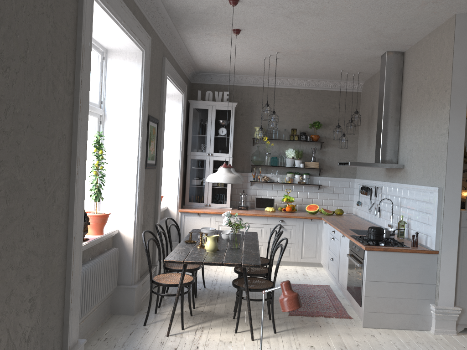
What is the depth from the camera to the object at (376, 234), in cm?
446.6
